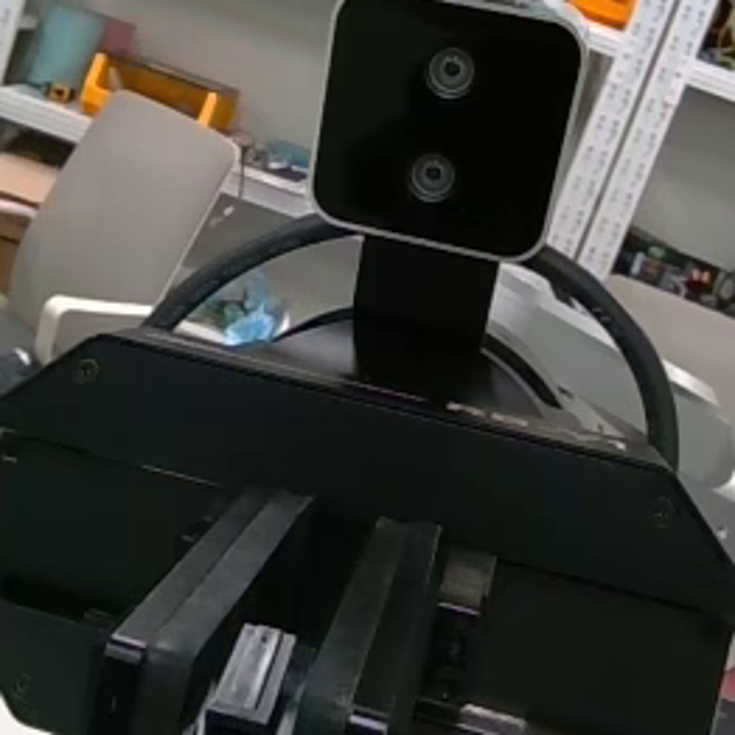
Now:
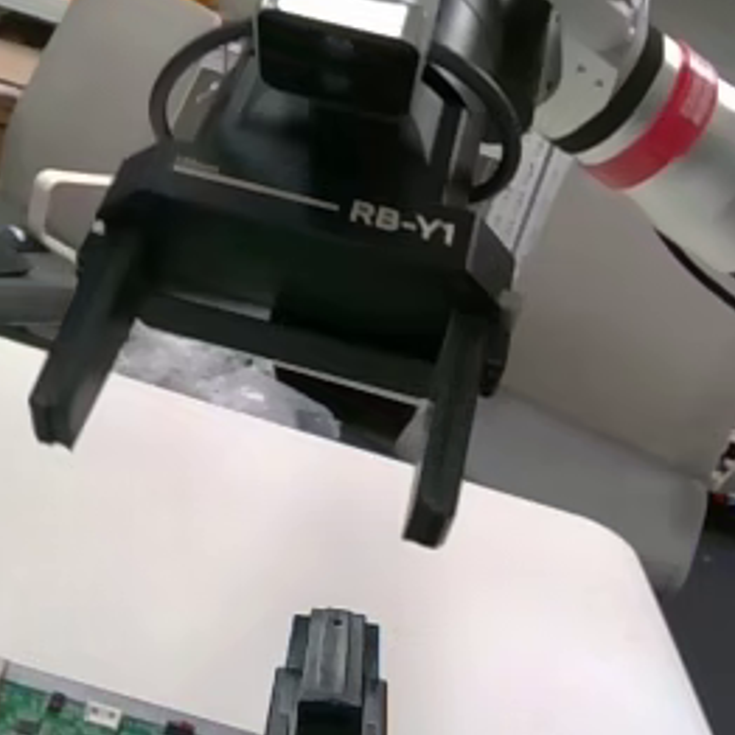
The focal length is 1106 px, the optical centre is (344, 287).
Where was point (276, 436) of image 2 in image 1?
hidden
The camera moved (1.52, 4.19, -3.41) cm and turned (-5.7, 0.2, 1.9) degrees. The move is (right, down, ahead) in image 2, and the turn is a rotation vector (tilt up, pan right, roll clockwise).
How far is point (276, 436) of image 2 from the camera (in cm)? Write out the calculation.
In image 1: hidden, so can't triangulate
Depth by eye ≈ 97.2 cm
